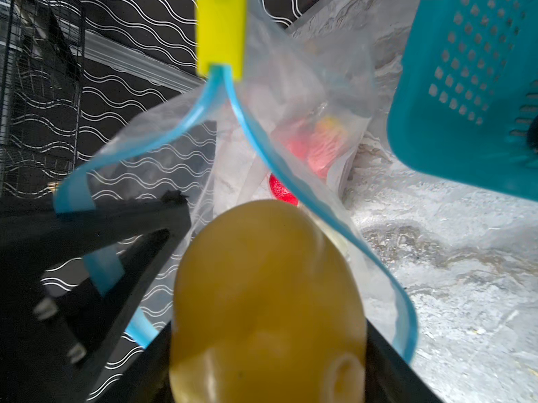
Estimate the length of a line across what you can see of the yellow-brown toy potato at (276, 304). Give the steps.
Real size ≈ 6.0 cm
Opposite edges: (174, 304), (362, 304)
Size in pixels = 362 - 174 = 188 px
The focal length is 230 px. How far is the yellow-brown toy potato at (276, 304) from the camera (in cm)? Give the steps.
Distance from the camera = focal length · real size / size in pixels = 230 · 6.0 / 188 = 7.3 cm
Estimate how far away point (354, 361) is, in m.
0.068
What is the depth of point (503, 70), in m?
0.182
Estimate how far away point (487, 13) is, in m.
0.158
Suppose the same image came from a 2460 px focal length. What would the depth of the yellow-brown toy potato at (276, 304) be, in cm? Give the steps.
Distance from the camera = focal length · real size / size in pixels = 2460 · 6.0 / 188 = 78.5 cm
